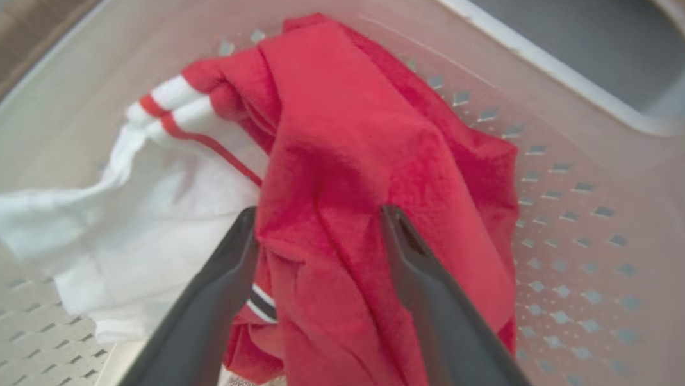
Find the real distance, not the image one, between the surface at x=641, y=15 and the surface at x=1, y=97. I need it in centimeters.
~43.2 cm
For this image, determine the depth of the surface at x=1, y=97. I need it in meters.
~0.074 m
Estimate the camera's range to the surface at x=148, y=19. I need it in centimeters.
~9.2 cm
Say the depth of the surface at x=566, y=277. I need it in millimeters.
~147 mm
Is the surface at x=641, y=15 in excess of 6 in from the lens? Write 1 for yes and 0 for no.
1
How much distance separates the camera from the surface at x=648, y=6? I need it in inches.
~10.9 in
